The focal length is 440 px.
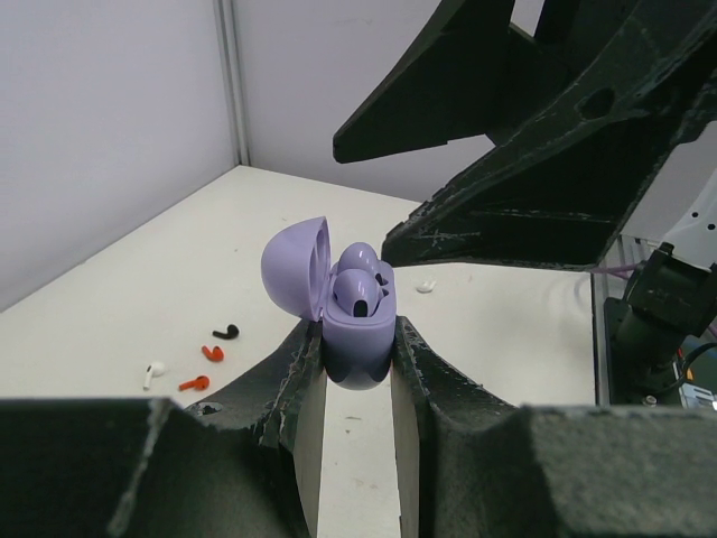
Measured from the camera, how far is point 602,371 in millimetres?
508

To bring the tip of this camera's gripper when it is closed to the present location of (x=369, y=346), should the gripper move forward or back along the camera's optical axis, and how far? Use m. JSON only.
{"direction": "back", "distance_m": 0.033}

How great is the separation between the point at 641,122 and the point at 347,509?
1.175 feet

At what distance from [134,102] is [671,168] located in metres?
0.856

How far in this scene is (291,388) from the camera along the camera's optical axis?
0.087 metres

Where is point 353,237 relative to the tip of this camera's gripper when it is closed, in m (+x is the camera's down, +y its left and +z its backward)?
(-0.077, 0.009, -0.573)

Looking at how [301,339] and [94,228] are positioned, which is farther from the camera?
[94,228]

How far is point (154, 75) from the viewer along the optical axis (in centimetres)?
70.4

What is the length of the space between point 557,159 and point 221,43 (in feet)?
2.815

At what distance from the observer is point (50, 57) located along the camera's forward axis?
0.552 m

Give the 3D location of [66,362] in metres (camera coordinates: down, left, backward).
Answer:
(0.100, 0.328, -0.488)

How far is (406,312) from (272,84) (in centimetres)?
55.8

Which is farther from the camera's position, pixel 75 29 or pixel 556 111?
pixel 75 29

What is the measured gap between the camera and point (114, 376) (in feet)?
1.562

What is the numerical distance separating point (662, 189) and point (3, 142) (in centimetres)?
94.6

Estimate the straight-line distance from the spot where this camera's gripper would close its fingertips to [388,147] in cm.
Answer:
9.4

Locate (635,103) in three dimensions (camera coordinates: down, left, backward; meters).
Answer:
(-0.046, -0.075, -0.117)

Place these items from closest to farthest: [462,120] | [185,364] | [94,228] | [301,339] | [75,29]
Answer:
[301,339] → [462,120] → [185,364] → [75,29] → [94,228]

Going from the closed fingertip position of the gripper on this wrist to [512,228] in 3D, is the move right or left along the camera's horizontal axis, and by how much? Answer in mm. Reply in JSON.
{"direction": "right", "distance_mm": 54}

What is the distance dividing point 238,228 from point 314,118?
291 mm

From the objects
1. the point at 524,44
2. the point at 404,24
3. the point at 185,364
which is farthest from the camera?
the point at 404,24

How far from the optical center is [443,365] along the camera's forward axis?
99mm

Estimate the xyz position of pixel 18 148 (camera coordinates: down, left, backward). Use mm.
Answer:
(-156, 426, -543)

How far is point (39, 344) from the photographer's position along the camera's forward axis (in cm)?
50.8

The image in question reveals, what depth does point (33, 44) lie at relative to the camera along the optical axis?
0.529 m

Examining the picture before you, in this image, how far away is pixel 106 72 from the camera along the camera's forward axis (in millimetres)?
627

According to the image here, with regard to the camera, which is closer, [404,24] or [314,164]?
[404,24]
